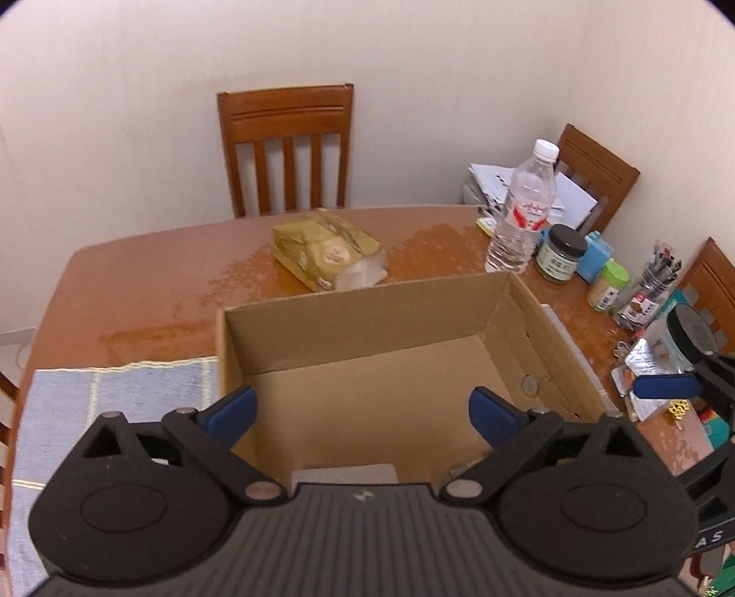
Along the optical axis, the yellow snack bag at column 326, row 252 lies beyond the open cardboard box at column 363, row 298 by 10.2 cm.
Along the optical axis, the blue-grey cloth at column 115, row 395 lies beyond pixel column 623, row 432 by 21.9 cm.
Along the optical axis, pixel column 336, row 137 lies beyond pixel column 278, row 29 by 26.7 cm.
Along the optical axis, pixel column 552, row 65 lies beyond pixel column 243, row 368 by 56.6 cm.
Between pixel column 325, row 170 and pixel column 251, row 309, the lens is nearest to pixel column 251, row 309.
